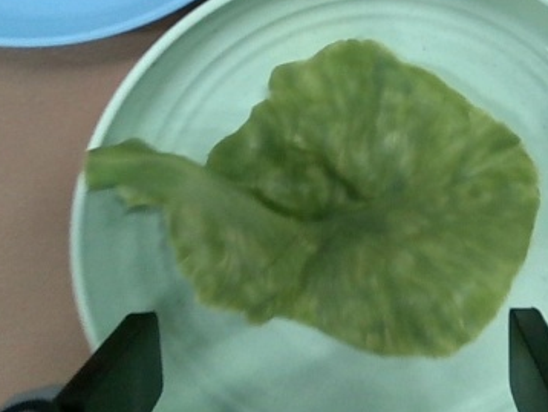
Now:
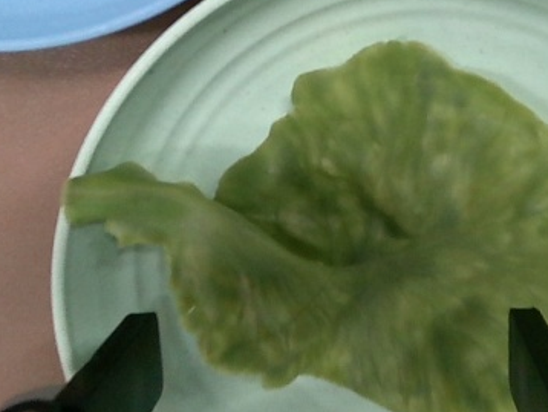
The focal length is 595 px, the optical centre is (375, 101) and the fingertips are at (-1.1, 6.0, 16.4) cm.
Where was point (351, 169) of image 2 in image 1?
[317, 143]
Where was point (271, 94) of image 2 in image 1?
[252, 82]
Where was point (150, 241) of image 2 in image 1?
[153, 201]
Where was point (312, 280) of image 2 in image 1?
[286, 233]
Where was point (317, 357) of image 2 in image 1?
[290, 302]
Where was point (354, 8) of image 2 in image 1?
[320, 12]
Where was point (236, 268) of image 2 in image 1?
[224, 223]
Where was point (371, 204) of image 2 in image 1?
[334, 173]
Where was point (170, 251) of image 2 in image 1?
[169, 211]
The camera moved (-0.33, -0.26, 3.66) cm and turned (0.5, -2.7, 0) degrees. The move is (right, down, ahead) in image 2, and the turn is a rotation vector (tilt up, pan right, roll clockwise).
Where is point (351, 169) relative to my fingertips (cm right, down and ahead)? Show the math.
In image 1: (317, 143)
Lens distortion: small
Corrected for the turn = (317, 143) rotated by (-0.5, 2.7, 0) degrees = (345, 148)
Parallax in y = 148 − 169 = -21 px
Pixels from centre = 148 − 101 = 47 px
Depth = (focal length × move down − pixels from centre × move ahead) / parallax = (595 × (-0.26) − 47 × 3.66) / (-21) = (-154.7 − 172.02) / (-21) = -326.72 / (-21) = 15.6 cm
Right of the camera = (x − centre x) × depth / focal length = (351 − 375) × 15.6 / 595 = -0.6 cm
Down from the camera = (y − centre y) × depth / focal length = (169 − 101) × 15.6 / 595 = 1.8 cm
Offset = (right, down, depth) − fingertips = (-0.6, 1.8, 15.6) − (-1.1, 6.0, 16.4) = (0.5, -4.2, -0.8) cm
Between the fingers? no
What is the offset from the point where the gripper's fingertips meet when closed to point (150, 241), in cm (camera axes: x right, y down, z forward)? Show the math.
In image 1: (153, 201)
Lens distortion: small
Corrected for the turn = (153, 201) rotated by (-0.5, 2.7, 0) degrees = (184, 205)
Parallax in y = 205 − 241 = -36 px
Pixels from centre = 205 − 101 = 104 px
Depth = (focal length × move down − pixels from centre × move ahead) / parallax = (595 × (-0.26) − 104 × 3.66) / (-36) = (-154.7 − 380.64) / (-36) = -535.34 / (-36) = 14.9 cm
Right of the camera = (x − centre x) × depth / focal length = (150 − 375) × 14.9 / 595 = -5.6 cm
Down from the camera = (y − centre y) × depth / focal length = (241 − 101) × 14.9 / 595 = 3.5 cm
Offset = (right, down, depth) − fingertips = (-5.6, 3.5, 14.9) − (-1.1, 6.0, 16.4) = (-4.5, -2.5, -1.5) cm
Between the fingers? no
